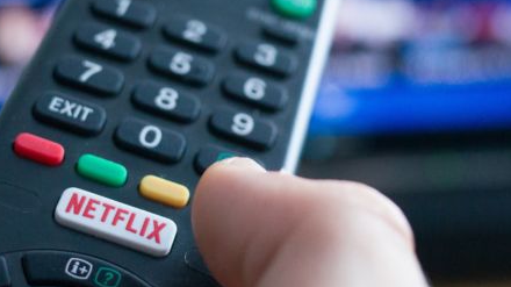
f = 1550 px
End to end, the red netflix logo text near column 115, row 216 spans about 1.3 cm.
